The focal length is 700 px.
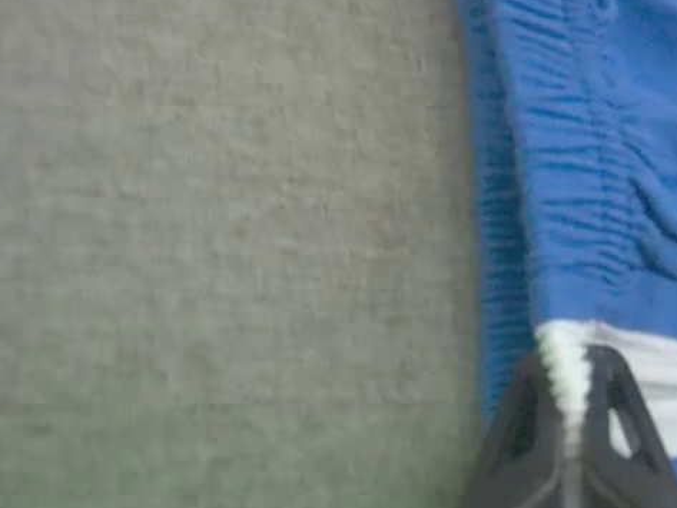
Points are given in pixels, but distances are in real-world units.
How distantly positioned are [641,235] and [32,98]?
87mm

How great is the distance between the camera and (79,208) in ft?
0.328

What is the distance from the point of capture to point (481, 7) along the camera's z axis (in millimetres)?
121

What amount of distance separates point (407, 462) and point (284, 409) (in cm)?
1.8

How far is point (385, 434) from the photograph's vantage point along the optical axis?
9.5 centimetres

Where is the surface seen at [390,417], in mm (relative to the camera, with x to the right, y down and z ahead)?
(7, 22, 96)

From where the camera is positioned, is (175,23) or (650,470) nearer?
(650,470)

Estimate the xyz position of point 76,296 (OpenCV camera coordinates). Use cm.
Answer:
(-3.1, 0.5, 9.6)

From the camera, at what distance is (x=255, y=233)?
102 millimetres

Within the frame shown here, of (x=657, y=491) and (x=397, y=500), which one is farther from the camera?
(x=397, y=500)

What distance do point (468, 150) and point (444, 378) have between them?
3.8 cm

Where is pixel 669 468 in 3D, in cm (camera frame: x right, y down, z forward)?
(3.7, 2.5, 7.3)

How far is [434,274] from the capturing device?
0.342 feet

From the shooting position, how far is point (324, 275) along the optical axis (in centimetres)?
10.1

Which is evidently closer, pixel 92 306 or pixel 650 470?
pixel 650 470

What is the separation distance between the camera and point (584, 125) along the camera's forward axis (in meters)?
0.110

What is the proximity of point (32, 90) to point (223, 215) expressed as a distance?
0.028 m

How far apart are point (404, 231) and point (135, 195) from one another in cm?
3.5

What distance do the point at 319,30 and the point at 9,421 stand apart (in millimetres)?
68

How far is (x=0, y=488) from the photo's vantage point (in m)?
0.088

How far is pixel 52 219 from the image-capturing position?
9.9 centimetres
